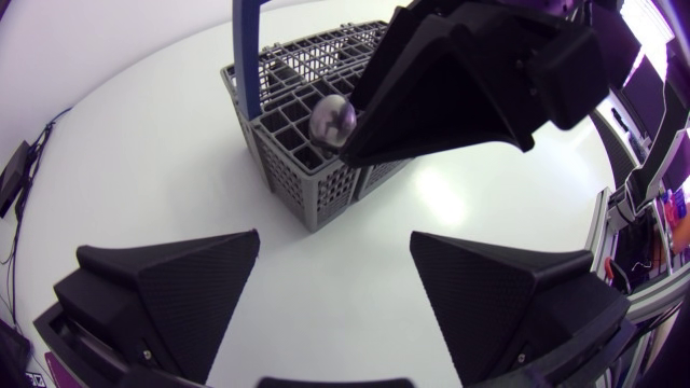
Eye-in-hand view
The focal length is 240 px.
In terms of distance to the camera, between pixel (x=516, y=299) and pixel (x=417, y=16) the larger belongs to pixel (x=417, y=16).
Of pixel (x=364, y=198) and pixel (x=349, y=260), the one with the larger depth is pixel (x=364, y=198).
The depth of pixel (x=297, y=116) is 18.1 cm.
